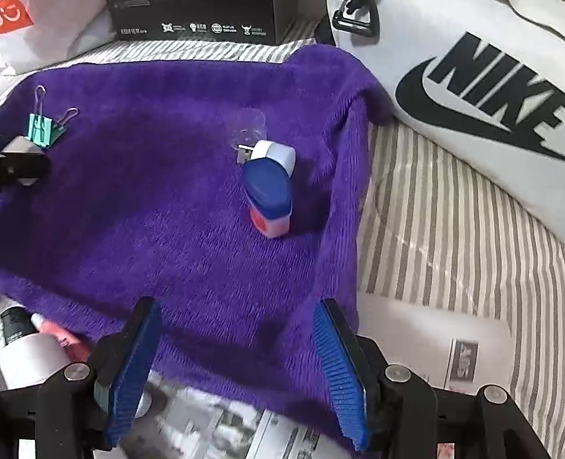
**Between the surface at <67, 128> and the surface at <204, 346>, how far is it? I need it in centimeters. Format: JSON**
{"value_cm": 23.3}

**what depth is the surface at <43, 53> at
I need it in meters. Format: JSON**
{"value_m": 0.319}

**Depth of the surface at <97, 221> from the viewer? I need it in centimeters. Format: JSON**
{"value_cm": 20.0}

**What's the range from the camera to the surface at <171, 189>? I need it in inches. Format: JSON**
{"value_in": 8.4}

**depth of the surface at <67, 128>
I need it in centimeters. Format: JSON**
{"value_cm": 25.6}

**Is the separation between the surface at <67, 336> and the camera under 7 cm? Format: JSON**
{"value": false}

